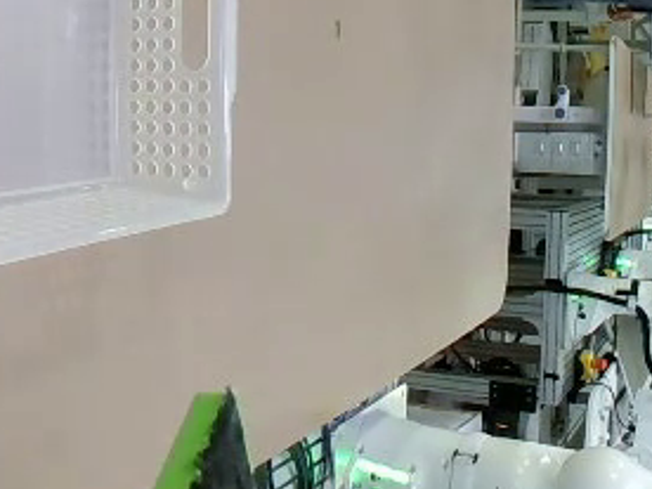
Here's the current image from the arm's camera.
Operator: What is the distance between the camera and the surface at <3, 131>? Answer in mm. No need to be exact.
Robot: 419 millimetres.
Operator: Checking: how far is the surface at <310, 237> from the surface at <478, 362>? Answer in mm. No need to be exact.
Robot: 2267 millimetres.
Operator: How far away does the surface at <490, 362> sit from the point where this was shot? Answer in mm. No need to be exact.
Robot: 2862 millimetres.
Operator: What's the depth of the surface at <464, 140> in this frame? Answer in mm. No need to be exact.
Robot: 1022 millimetres.
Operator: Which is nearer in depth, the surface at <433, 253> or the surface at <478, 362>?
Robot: The surface at <433, 253>.
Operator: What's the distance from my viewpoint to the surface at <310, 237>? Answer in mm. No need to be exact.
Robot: 714 millimetres.
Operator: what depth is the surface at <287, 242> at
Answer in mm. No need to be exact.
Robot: 679 millimetres.
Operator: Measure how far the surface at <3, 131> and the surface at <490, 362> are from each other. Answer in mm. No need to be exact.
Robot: 2587 millimetres.
